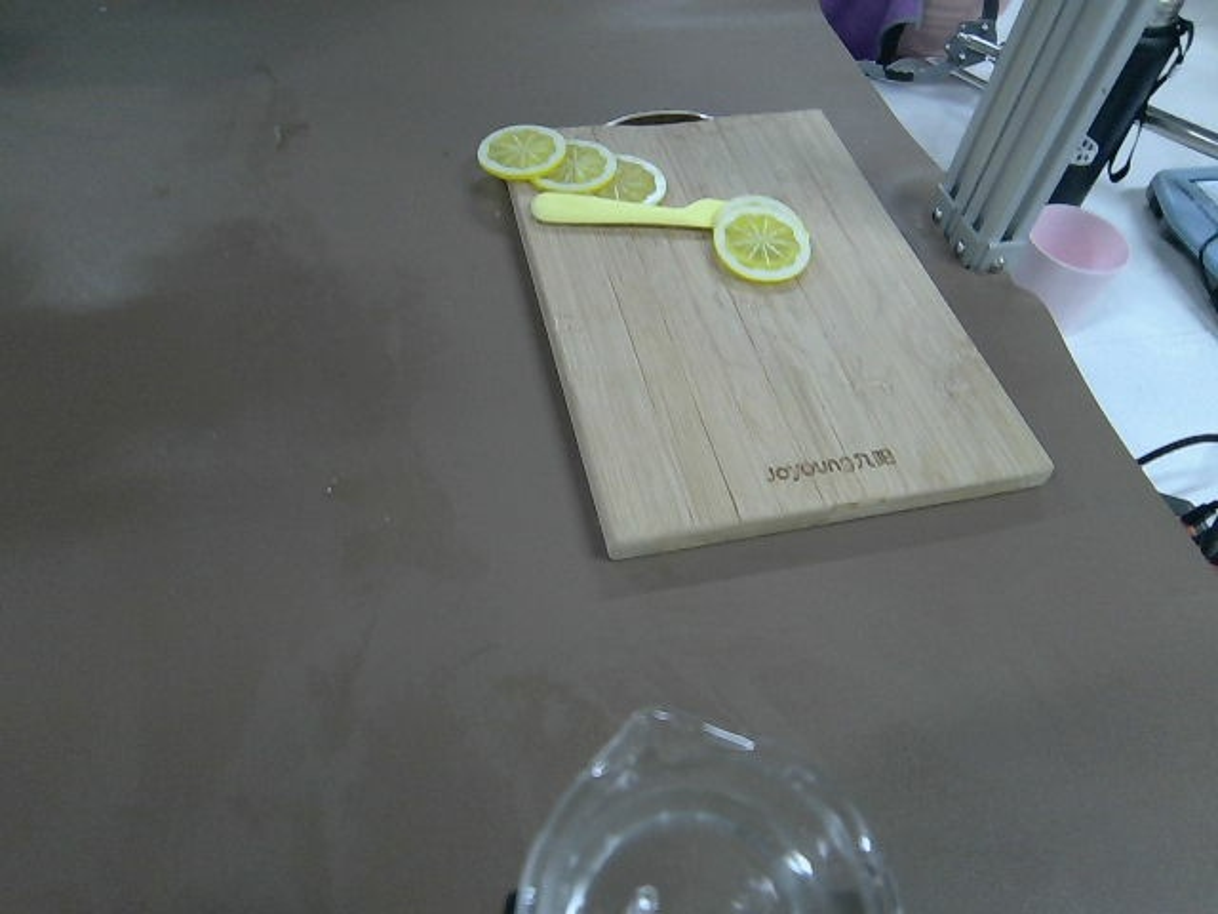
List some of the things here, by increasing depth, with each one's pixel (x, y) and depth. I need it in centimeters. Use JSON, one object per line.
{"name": "wooden cutting board", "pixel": [707, 404], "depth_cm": 46.4}
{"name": "lemon slice", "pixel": [758, 238], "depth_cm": 53.2}
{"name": "lemon slice", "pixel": [587, 166], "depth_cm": 56.5}
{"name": "lemon slice", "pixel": [634, 179], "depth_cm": 56.6}
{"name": "lemon slice", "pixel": [524, 151], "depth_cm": 57.3}
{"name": "pink plastic cup", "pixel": [1072, 254], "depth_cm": 66.5}

